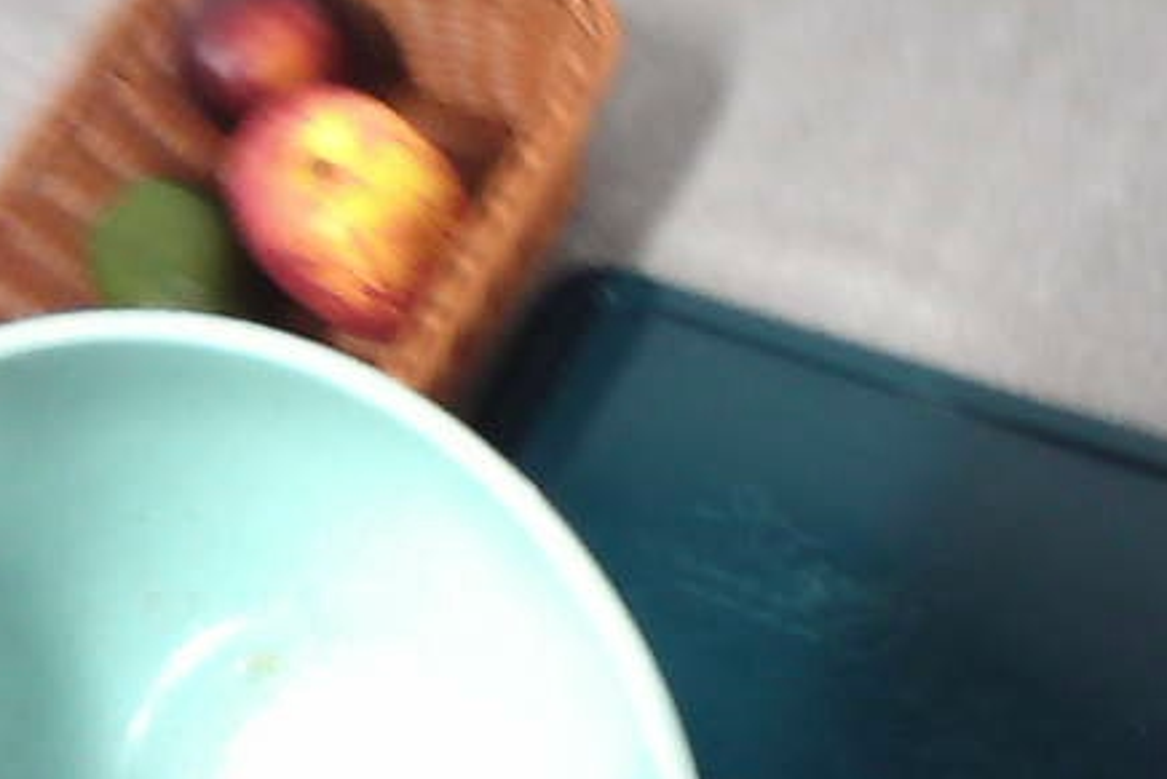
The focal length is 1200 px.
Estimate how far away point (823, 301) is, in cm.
41.1
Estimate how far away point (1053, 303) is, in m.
0.39
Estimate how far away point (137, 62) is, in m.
0.43
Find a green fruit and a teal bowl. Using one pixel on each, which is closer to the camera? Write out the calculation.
Green fruit: at (167, 252), depth ≈ 39.8 cm
Teal bowl: at (220, 667), depth ≈ 16.6 cm
Compare the depths: 16.6 < 39.8
Answer: teal bowl
